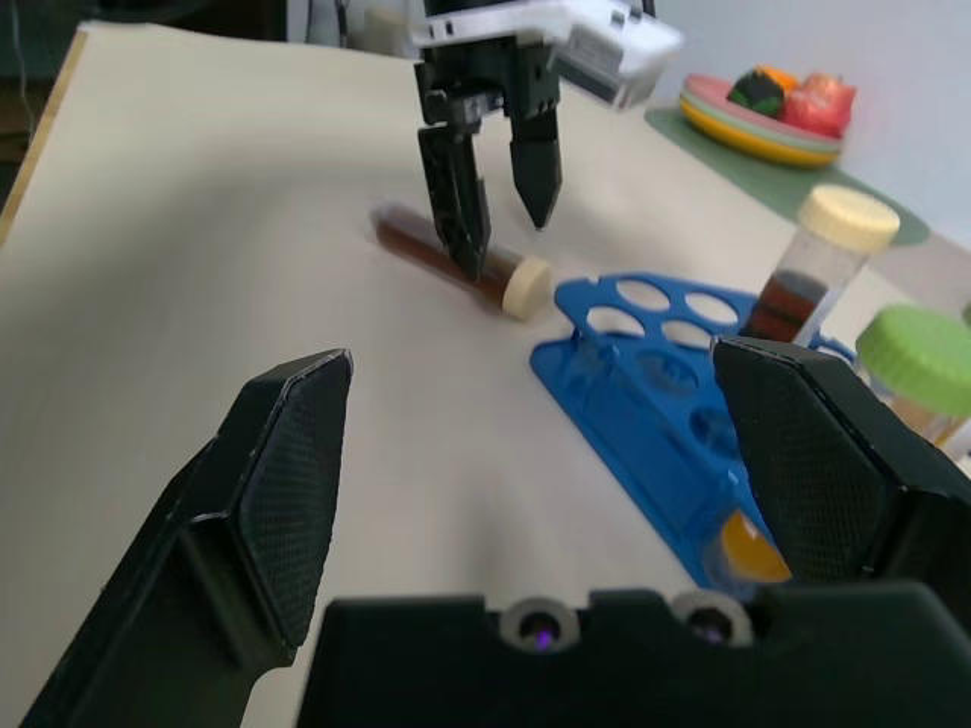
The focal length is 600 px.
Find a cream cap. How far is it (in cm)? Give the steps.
Location: (844, 216)
Edges: (808, 197), (890, 239)
Apparent size = √((890 − 808)² + (239 − 197)²) = 92 px
True size ≈ 3.2 cm
Distance = focal length × true size ÷ apparent size = 600 × 3.2 ÷ 92 = 20.9 cm
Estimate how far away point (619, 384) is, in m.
0.243
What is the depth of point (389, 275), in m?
0.323
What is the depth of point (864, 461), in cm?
6.5
